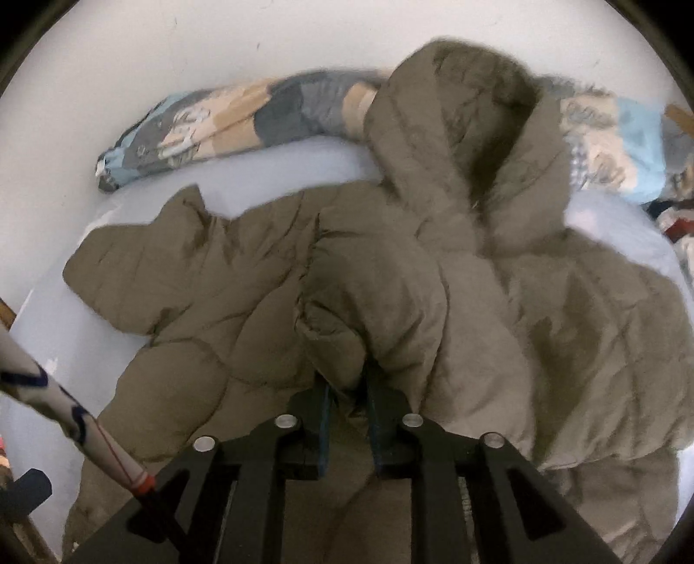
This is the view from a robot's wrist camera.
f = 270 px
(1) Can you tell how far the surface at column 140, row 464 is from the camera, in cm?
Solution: ~10.9 centimeters
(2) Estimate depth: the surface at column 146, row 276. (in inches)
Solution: ~7.0 inches
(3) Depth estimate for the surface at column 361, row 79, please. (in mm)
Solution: ~347 millimeters
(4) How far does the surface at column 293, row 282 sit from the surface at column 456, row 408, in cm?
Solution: ~13.7 centimeters
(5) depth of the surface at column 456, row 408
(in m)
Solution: ~0.096 meters
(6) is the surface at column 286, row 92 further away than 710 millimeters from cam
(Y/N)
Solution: N
